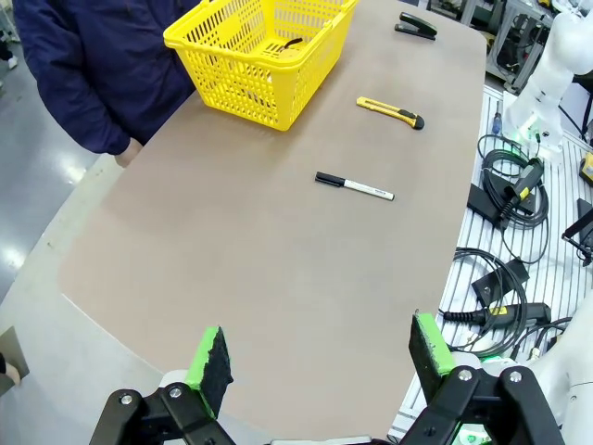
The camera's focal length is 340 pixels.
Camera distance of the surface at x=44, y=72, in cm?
47.6 centimeters from the camera.
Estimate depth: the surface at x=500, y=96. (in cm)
It's about 91.1 centimeters away.
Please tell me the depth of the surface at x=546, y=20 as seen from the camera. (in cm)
I'd estimate 137.6 centimeters.
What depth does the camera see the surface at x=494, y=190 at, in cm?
About 71.4 centimeters.
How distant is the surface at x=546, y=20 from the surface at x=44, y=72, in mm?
Approximately 2454 millimeters.
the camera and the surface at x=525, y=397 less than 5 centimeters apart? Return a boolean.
false
